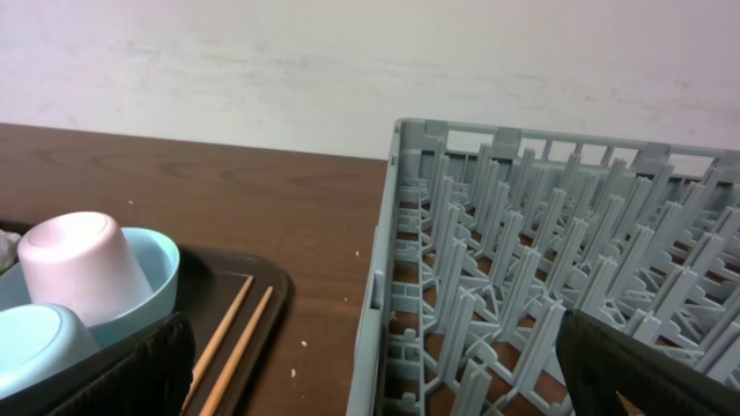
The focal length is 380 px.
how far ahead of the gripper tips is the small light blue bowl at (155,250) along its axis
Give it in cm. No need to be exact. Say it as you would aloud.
Nineteen centimetres
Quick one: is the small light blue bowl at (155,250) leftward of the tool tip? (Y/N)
Y
